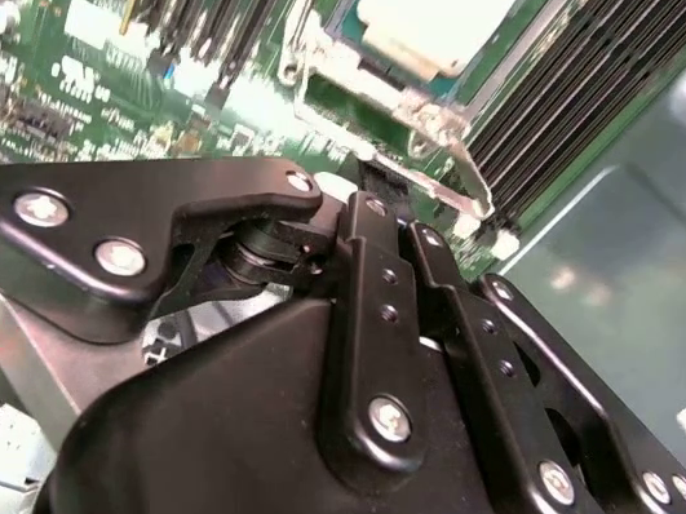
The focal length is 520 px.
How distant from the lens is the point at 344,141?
0.197 metres

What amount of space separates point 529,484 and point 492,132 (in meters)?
0.153

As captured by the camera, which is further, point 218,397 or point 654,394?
point 654,394

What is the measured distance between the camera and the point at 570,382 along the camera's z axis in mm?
108

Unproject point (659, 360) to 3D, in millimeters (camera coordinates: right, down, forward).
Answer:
(93, 31, 151)

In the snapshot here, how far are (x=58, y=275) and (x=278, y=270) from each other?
57mm

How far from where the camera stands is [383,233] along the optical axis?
0.123 m

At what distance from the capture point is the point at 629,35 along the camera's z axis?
178 millimetres

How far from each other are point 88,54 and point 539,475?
0.620 feet

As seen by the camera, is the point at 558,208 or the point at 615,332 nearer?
the point at 615,332

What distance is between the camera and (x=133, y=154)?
202 mm

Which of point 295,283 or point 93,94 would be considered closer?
point 295,283

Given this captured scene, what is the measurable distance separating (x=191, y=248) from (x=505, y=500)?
0.069 meters

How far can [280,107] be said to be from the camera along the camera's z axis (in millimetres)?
192

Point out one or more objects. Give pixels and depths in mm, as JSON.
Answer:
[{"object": "cpu", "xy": [439, 4], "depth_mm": 164}]

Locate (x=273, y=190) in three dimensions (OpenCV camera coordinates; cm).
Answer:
(-1.5, -1.4, 11.0)

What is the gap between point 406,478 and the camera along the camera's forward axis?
0.066m

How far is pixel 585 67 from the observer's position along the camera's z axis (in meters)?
0.184
